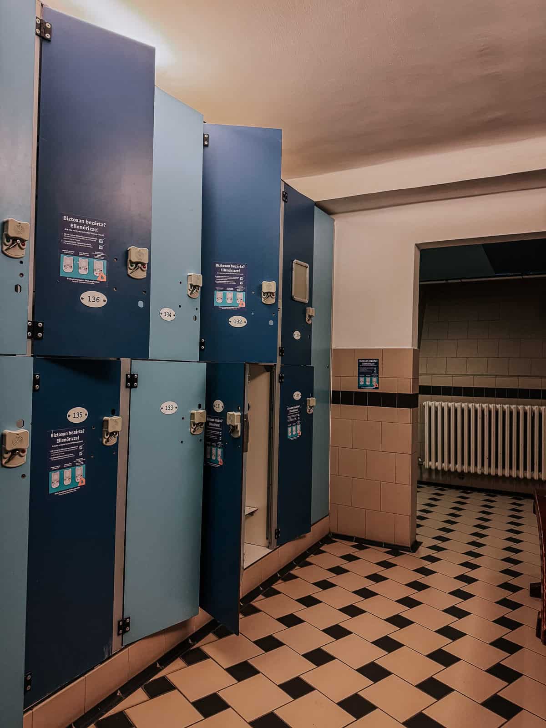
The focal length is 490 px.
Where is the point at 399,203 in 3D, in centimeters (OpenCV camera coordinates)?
(101, -128, 389)

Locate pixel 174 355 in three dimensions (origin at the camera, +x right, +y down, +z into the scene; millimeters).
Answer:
(-470, -40, 2336)

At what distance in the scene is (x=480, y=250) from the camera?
16.6 ft

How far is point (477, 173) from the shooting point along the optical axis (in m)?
3.32

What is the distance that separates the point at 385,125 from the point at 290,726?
10.6 feet

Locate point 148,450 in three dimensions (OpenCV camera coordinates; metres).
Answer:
(-0.55, 0.38, 2.17)

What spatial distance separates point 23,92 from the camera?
1.57m

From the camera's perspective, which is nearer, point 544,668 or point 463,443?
point 544,668

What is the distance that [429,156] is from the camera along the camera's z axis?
352 centimetres

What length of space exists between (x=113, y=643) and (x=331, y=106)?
2992 mm

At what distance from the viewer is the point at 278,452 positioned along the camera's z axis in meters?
3.30

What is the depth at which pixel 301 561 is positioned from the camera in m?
3.60

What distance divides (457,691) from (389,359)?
2328mm

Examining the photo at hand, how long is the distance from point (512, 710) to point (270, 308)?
84.4 inches

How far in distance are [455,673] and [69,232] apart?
2.55 metres

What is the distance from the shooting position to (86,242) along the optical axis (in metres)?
1.79

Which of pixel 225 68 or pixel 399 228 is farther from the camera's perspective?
pixel 399 228

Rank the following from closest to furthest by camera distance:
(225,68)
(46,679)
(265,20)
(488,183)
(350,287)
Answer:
(46,679) → (265,20) → (225,68) → (488,183) → (350,287)

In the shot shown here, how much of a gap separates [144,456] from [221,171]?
5.01 ft

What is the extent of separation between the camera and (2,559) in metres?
1.53

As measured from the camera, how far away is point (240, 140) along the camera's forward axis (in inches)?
102

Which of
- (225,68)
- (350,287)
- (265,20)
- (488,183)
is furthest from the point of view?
(350,287)

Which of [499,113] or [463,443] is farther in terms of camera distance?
[463,443]
